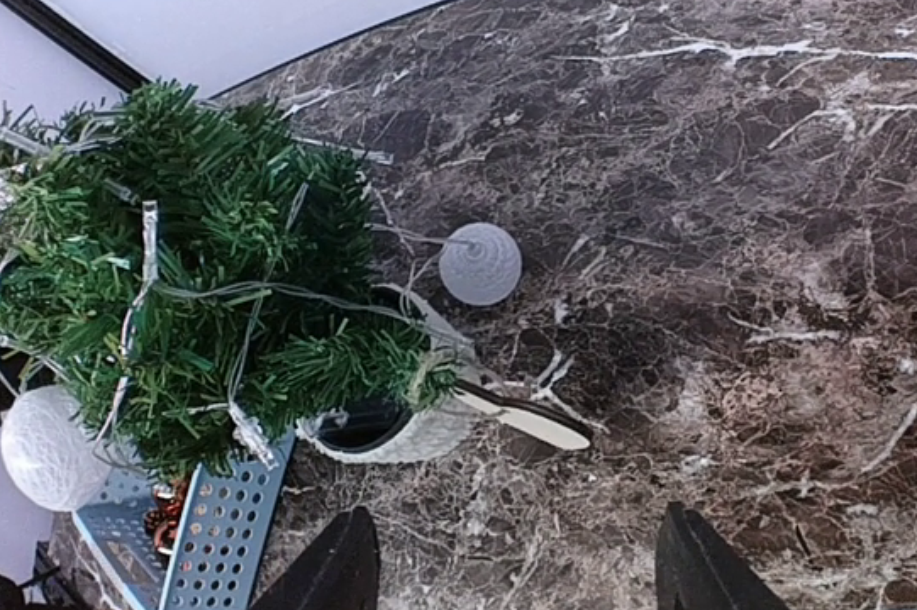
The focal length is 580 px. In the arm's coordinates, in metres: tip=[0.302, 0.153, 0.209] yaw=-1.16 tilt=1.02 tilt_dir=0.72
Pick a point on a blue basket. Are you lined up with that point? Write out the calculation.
Blue basket: at (204, 583)
Spot straight below the gripper: (705, 530)
Error right in the picture ≈ -0.326 m
Error up in the picture ≈ -0.051 m
Picture right, in the arm's axes = (cos(yaw), sin(yaw)) = (cos(-1.16), sin(-1.16)) = (0.399, -0.917)
Picture up, in the arm's axes = (-sin(yaw), cos(yaw)) = (0.917, 0.399)
Move = error right × picture right + error up × picture up = -0.326 × (0.399, -0.917) + (-0.051) × (0.917, 0.399) = (-0.177, 0.279) m
New position = tip + move = (0.302, 0.153) + (-0.177, 0.279) = (0.125, 0.432) m
Length of the move = √((-0.177)² + 0.279²) = 0.330 m
Lined up (within 0.02 m)? 0.330 ≥ 0.02, so no
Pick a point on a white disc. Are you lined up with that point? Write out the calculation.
White disc: at (480, 258)
Spot straight below the gripper: (705, 530)
Error right in the picture ≈ -0.105 m
Error up in the picture ≈ 0.156 m
Picture right, in the arm's axes = (cos(yaw), sin(yaw)) = (cos(-1.16), sin(-1.16)) = (0.399, -0.917)
Picture up, in the arm's axes = (-sin(yaw), cos(yaw)) = (0.917, 0.399)
Move = error right × picture right + error up × picture up = -0.105 × (0.399, -0.917) + 0.156 × (0.917, 0.399) = (0.101, 0.159) m
New position = tip + move = (0.302, 0.153) + (0.101, 0.159) = (0.403, 0.312) m
Length of the move = √(0.101² + 0.159²) = 0.188 m
Lined up (within 0.02 m)? 0.188 ≥ 0.02, so no
